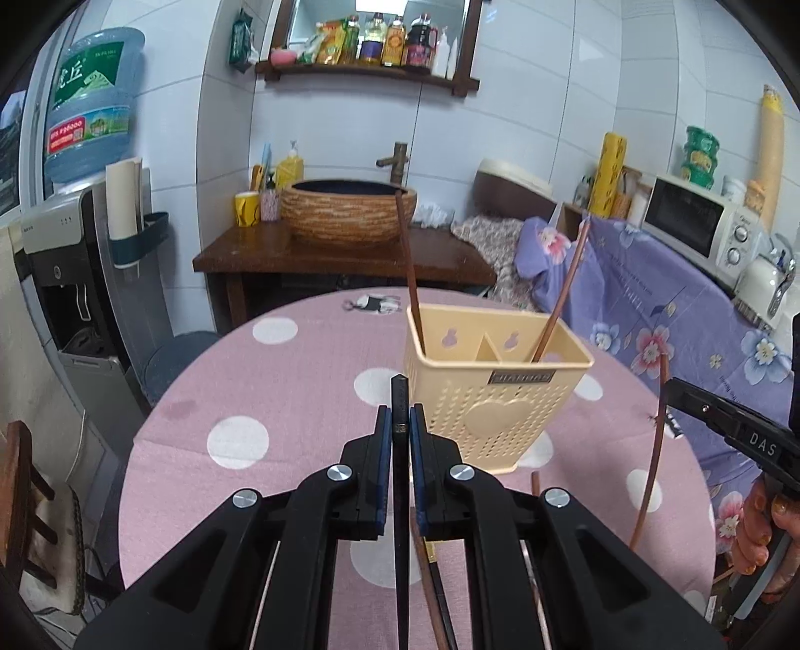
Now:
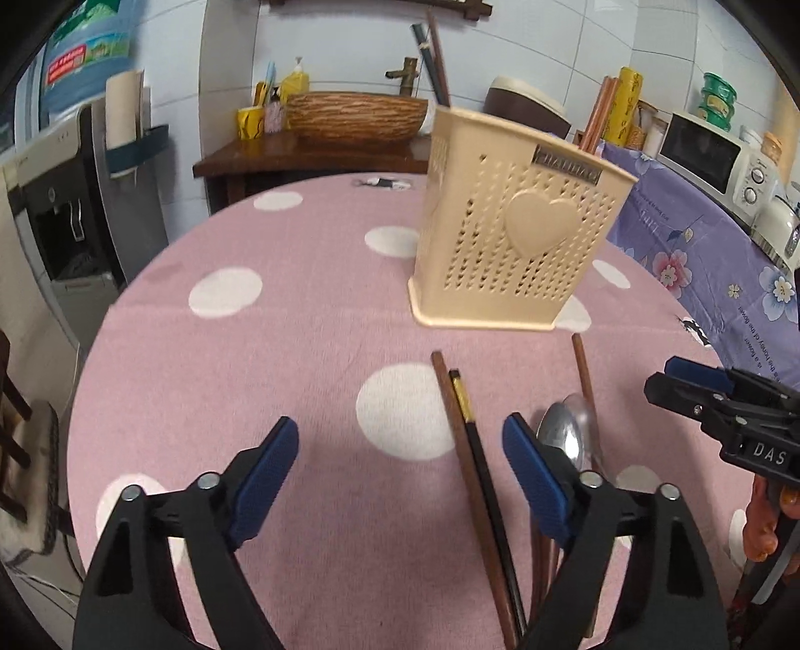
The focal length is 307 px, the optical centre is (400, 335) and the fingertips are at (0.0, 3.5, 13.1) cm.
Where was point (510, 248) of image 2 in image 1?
[470, 434]
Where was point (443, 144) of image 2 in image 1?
[415, 371]
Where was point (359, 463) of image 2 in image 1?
[353, 589]
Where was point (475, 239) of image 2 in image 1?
[440, 433]
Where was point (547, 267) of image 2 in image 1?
[504, 438]
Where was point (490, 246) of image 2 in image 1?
[452, 435]
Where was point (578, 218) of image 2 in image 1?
[531, 406]
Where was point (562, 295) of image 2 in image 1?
[520, 450]
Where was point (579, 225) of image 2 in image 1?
[533, 409]
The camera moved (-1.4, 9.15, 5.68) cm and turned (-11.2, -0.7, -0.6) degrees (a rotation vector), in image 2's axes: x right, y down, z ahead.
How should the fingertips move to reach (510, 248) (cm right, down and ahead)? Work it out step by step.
In image 1: (470, 434)
Lens distortion: too large to triangulate
Depth ≈ 19.1 cm
Right of the camera ≈ 7.3 cm
Down from the camera ≈ -5.8 cm
From the fingertips = (right, down, depth) - fingertips = (7.3, -5.8, 19.1) - (0.0, 3.5, 13.1) = (7.3, -9.3, 6.0) cm
Would closing now pinch that exact spot? no
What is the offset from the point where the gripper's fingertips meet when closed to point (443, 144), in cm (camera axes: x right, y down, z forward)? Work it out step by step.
In image 1: (415, 371)
Lens distortion: too large to triangulate
Depth ≈ 15.3 cm
Right of the camera ≈ 2.5 cm
Down from the camera ≈ -11.2 cm
From the fingertips = (right, down, depth) - fingertips = (2.5, -11.2, 15.3) - (0.0, 3.5, 13.1) = (2.5, -14.7, 2.2) cm
Would closing now pinch that exact spot? no
